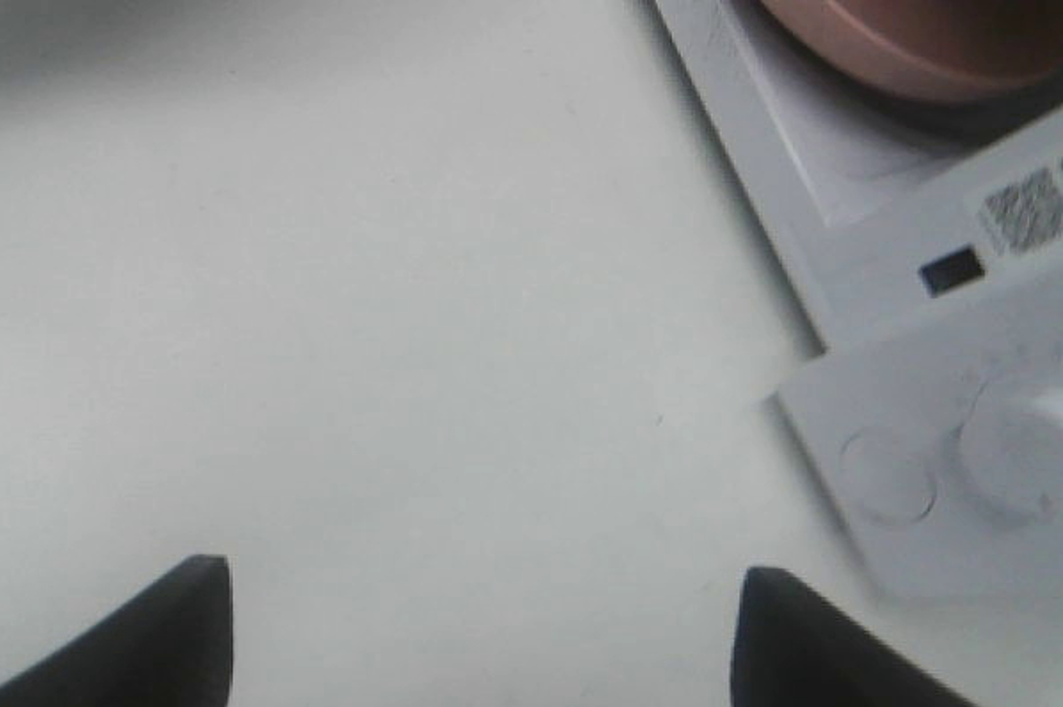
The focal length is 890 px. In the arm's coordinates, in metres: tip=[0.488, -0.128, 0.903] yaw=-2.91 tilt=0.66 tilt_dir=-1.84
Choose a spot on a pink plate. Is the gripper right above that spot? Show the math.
Pink plate: pixel (921, 36)
Going straight down, the gripper lands at: (295, 597)
Gap right in the picture ≈ 0.237 m
Gap up in the picture ≈ 0.224 m
Picture right, in the arm's axes = (cos(yaw), sin(yaw)) = (cos(-2.91), sin(-2.91)) = (-0.973, -0.230)
Picture up, in the arm's axes = (-sin(yaw), cos(yaw)) = (0.230, -0.973)
Move = gap right · picture right + gap up · picture up = 0.237 · (-0.973, -0.230) + 0.224 · (0.230, -0.973) = (-0.179, -0.272) m
Goal = tip + move = (0.488, -0.128) + (-0.179, -0.272) = (0.309, -0.400) m
Distance to move = √((-0.179)² + (-0.272)²) = 0.326 m
Lined up (within 0.02 m)? 0.326 ≥ 0.02, so no
